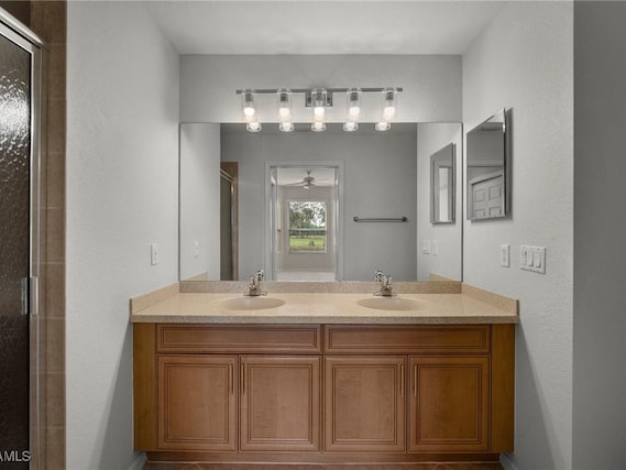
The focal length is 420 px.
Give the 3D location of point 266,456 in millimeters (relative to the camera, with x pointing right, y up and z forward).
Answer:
(-232, -1110, 2126)

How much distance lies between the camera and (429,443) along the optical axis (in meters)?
2.10

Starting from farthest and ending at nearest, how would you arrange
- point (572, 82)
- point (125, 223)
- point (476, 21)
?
point (476, 21), point (125, 223), point (572, 82)

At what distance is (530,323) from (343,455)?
1097 millimetres

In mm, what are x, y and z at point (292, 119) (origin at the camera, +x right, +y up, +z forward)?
(-135, 744, 2731)

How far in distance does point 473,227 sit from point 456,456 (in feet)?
4.08

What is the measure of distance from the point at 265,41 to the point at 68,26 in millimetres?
1207

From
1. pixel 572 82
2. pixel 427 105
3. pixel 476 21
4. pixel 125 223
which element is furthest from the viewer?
pixel 427 105

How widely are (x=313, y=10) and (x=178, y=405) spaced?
2108mm

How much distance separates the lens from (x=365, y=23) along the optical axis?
2313 millimetres

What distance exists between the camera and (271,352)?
2.09 meters

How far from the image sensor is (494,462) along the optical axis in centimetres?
220

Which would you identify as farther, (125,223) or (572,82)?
(125,223)

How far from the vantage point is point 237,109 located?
272cm

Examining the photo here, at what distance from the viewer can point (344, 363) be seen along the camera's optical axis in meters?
2.09

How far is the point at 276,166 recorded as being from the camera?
277 centimetres

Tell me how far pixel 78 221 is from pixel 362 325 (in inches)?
52.2

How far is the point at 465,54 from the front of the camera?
2.65m

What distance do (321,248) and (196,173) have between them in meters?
0.95

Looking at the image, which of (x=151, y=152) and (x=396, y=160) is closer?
(x=151, y=152)

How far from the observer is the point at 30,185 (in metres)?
1.47

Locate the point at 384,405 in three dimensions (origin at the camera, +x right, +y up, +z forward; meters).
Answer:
(0.35, -0.84, 2.10)

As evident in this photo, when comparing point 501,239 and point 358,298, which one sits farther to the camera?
point 358,298
